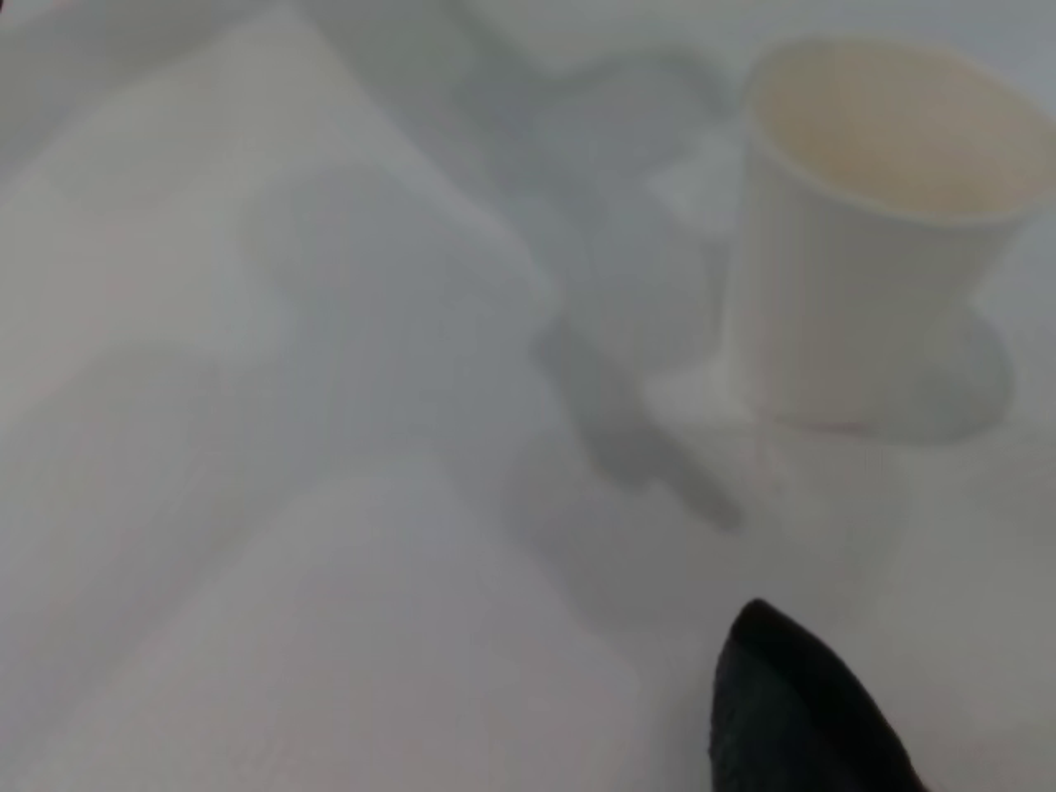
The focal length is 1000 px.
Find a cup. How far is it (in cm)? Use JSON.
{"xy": [867, 231], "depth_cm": 21.6}
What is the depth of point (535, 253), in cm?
31.1
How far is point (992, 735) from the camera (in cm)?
22.3
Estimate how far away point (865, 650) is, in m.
0.234
